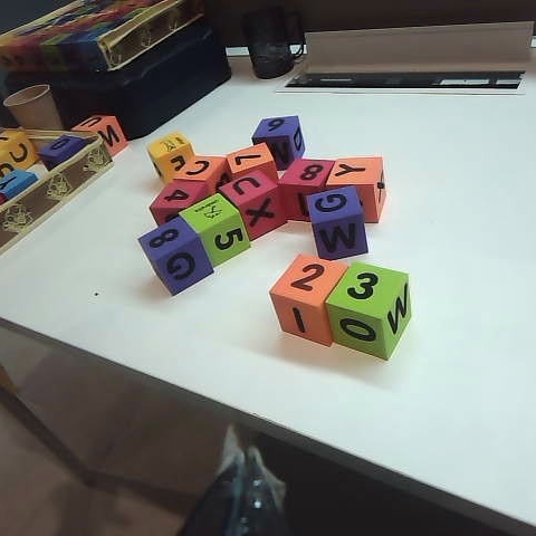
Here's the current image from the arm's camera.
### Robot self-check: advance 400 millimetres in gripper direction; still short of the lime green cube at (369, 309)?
no

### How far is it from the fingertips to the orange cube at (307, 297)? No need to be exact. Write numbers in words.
three hundred twelve millimetres

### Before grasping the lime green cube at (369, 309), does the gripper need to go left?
no

